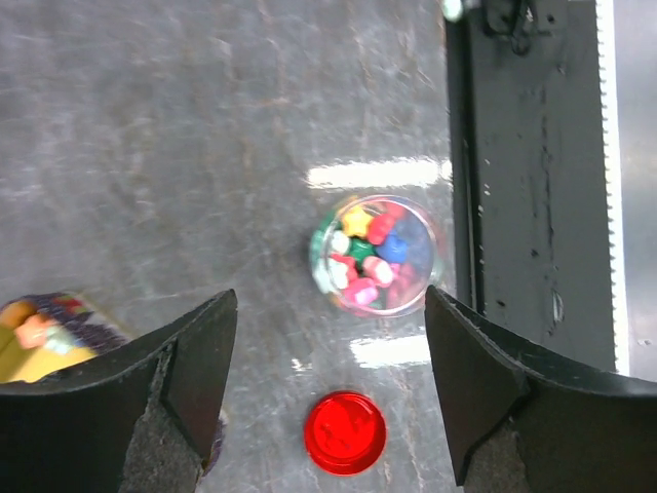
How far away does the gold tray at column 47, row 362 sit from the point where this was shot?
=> approx. 299 millimetres
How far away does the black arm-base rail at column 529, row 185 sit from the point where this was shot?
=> approx. 338 millimetres
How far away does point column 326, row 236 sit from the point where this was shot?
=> approx. 293 millimetres
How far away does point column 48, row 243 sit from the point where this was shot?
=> approx. 306 millimetres
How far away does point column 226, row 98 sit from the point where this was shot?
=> approx. 318 millimetres
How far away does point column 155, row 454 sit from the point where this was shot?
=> approx. 82 millimetres
